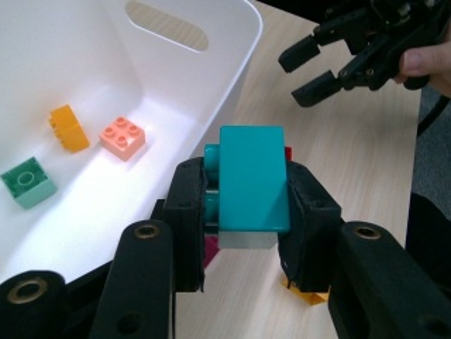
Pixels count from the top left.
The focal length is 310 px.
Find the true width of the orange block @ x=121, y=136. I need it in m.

Approximately 0.035 meters.

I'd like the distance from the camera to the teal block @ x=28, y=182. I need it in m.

Approximately 0.259 meters.

